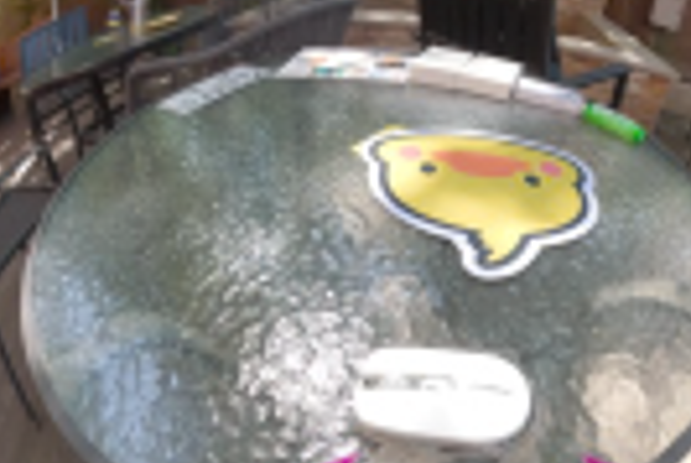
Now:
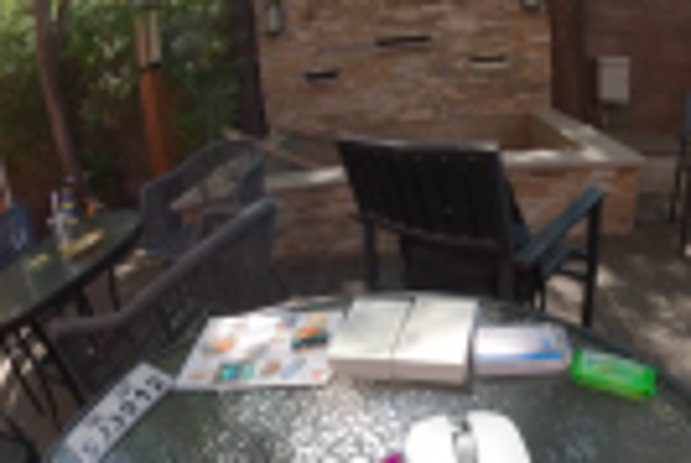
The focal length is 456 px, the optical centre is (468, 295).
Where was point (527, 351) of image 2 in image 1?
[554, 93]
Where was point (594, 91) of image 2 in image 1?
[647, 11]
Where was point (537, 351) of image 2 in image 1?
[561, 95]
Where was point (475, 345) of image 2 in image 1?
[519, 81]
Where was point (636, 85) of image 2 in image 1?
[688, 19]
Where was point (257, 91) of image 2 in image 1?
out of view
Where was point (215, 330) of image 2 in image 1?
[309, 53]
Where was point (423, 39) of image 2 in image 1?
out of view
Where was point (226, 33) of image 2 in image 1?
out of view
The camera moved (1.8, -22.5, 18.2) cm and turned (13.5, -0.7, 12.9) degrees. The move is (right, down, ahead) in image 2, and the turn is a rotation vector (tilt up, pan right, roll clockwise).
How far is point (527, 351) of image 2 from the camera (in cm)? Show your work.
Same point in image 1: (554, 93)
Lens distortion: too large to triangulate
Estimated depth ≈ 48.3 cm
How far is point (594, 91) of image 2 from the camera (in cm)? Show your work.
Same point in image 1: (647, 11)
Lens distortion: too large to triangulate
Estimated depth ≈ 391.6 cm
